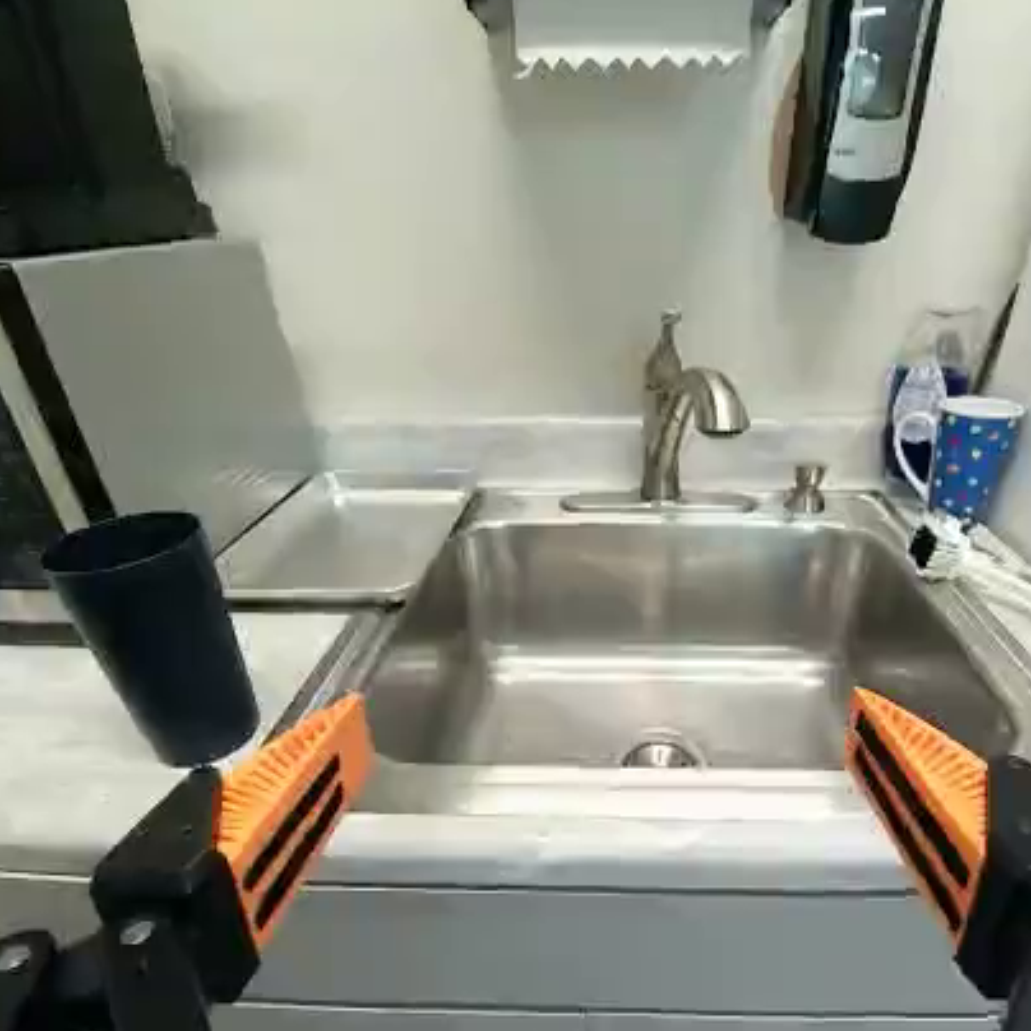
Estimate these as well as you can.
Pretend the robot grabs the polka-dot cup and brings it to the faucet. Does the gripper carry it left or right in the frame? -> left
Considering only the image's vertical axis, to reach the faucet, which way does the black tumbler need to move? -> up
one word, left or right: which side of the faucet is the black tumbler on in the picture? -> left
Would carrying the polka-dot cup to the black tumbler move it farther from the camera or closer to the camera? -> closer
